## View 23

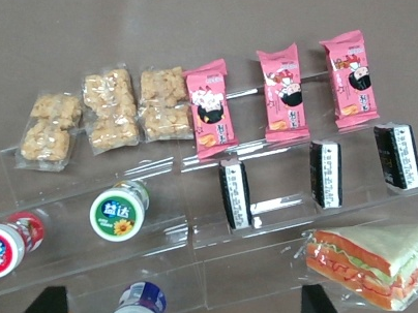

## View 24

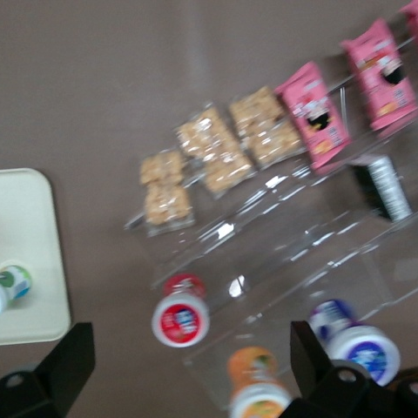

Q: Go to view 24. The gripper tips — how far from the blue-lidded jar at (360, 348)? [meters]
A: 0.207 meters
